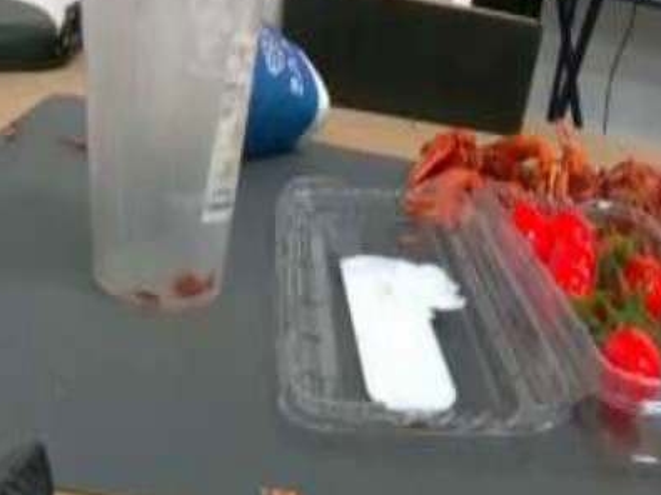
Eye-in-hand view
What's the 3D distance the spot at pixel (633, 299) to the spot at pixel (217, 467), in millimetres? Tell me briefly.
Roughly 216 millimeters in a straight line.
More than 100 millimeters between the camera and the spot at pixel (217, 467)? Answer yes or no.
Yes.
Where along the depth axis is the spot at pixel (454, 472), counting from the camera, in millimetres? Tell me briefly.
Somewhere near 271 millimeters.
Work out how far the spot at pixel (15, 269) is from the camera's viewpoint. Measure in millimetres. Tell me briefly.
Roughly 346 millimeters.
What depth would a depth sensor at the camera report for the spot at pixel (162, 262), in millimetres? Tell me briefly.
Roughly 333 millimeters.
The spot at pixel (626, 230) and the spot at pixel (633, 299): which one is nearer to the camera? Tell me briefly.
The spot at pixel (633, 299), it seems.
